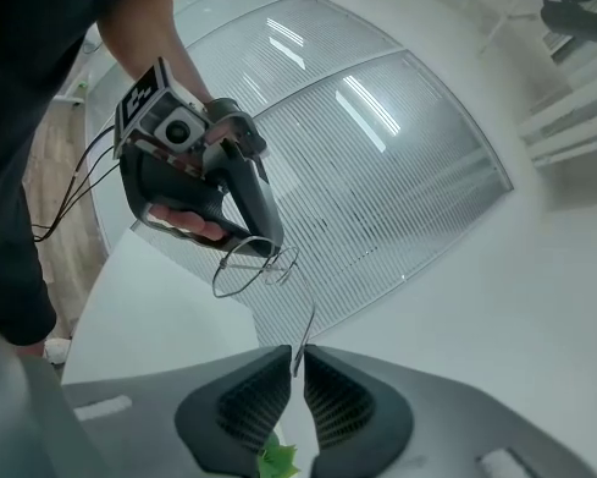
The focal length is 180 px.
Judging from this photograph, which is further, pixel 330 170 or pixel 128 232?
pixel 330 170

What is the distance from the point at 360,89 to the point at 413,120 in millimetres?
295

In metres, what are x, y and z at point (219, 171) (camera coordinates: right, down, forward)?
(-0.072, -0.062, 0.156)

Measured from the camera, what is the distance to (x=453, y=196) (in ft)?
2.369

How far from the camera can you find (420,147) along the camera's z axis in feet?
2.418

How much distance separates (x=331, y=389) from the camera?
70 millimetres

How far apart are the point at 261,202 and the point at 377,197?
72.1 cm

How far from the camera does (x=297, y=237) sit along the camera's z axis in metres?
0.772

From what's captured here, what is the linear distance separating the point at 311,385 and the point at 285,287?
2.279 ft

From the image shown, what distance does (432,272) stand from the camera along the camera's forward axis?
68.1 centimetres

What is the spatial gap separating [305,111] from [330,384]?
3.154 feet

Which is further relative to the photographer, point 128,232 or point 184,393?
point 128,232

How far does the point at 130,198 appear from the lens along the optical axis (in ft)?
0.358

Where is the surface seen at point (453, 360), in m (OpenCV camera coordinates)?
(0.561, 0.423, 0.463)

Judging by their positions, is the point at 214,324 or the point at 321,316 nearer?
the point at 214,324

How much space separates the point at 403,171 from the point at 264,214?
0.824 m

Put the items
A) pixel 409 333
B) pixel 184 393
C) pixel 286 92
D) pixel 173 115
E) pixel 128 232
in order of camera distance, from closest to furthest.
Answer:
pixel 184 393 → pixel 173 115 → pixel 128 232 → pixel 409 333 → pixel 286 92

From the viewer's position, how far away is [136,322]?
0.309m

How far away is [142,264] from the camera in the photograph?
420 millimetres

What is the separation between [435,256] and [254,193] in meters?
0.859

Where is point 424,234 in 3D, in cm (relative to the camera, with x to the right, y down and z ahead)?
(55.9, -2.9, 73.0)

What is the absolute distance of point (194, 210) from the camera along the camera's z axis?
136mm

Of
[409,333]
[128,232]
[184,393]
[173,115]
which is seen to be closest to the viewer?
[184,393]
